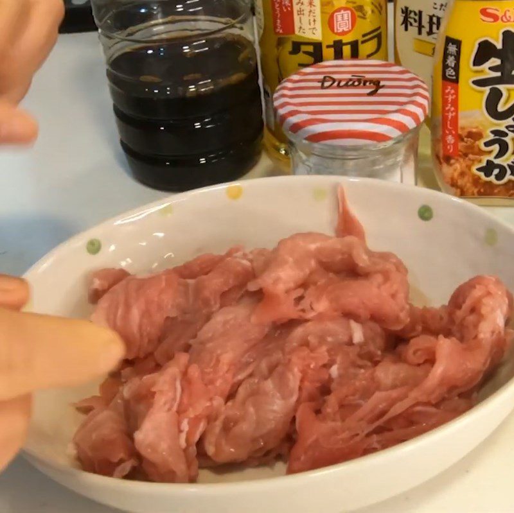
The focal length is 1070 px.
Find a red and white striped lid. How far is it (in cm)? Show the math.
Pixel: (351, 102)
Edges: (274, 106), (428, 99)
Size in the image = √((428 − 274)² + (106 − 99)²) = 154 px
Physical size ≈ 7.1 cm
Distance from the camera = focal length × physical size / size in the image = 1070 × 7.1 / 154 = 49.3 cm
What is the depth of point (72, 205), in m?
0.57
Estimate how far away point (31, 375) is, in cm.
30.3
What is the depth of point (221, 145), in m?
0.55
